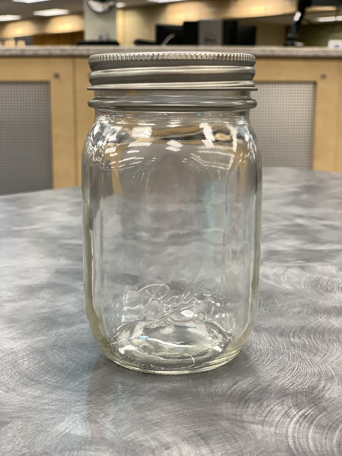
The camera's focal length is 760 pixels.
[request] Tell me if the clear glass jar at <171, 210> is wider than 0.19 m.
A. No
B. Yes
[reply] A. No
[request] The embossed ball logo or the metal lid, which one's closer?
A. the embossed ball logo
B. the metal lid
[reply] B. the metal lid
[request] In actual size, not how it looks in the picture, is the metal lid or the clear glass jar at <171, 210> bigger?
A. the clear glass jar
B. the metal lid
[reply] A. the clear glass jar
